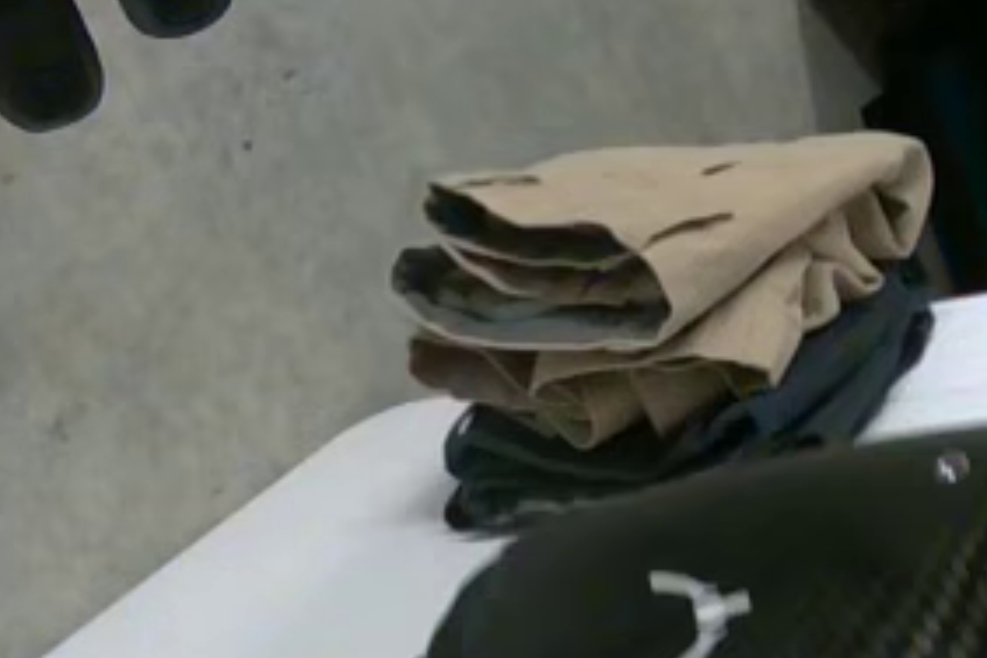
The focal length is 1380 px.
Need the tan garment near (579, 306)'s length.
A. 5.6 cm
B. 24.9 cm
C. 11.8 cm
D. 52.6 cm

B

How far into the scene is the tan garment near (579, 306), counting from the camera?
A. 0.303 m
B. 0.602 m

B

